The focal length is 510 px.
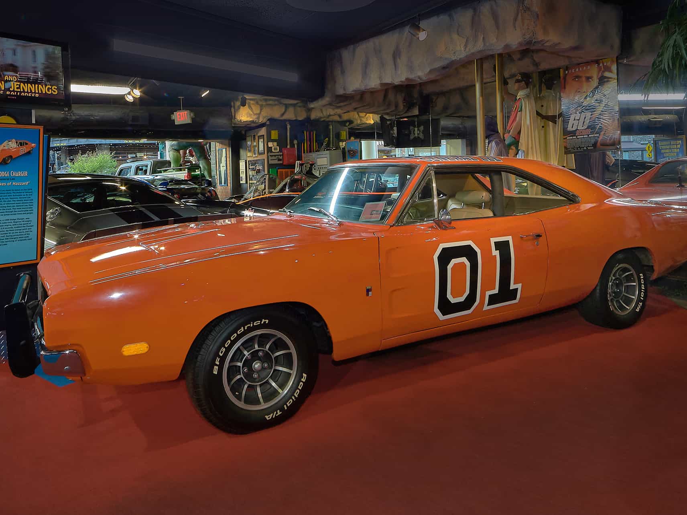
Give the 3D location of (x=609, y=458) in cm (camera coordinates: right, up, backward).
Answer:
(117, -88, -225)

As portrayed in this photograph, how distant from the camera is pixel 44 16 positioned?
6055 mm

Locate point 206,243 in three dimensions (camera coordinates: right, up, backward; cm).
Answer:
(-69, 7, -260)

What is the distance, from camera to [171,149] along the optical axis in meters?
22.7

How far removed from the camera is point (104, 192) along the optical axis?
5.39 m

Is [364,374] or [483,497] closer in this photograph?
[483,497]

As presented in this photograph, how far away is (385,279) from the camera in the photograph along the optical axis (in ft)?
9.17

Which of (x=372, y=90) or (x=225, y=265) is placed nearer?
(x=225, y=265)

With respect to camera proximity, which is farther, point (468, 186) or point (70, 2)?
point (70, 2)

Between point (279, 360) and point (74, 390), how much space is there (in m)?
1.47

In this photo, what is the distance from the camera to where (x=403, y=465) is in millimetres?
2228

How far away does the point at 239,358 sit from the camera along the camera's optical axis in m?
2.46

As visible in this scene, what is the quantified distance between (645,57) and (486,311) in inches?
244

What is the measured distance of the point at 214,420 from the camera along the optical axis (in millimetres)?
2439

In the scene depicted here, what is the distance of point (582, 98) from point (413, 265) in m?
6.30

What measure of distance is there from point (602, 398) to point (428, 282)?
1.15 m

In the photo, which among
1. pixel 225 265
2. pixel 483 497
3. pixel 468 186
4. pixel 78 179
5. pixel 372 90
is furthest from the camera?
pixel 372 90

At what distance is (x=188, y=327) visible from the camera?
7.45ft

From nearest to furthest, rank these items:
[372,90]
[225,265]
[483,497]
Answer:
1. [483,497]
2. [225,265]
3. [372,90]

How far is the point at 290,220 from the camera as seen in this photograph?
3.24 m

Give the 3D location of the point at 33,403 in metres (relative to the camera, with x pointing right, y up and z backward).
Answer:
(-1.81, -0.85, -2.98)

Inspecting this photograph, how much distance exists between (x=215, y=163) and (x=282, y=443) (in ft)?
62.1

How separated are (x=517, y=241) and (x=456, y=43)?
5264 mm
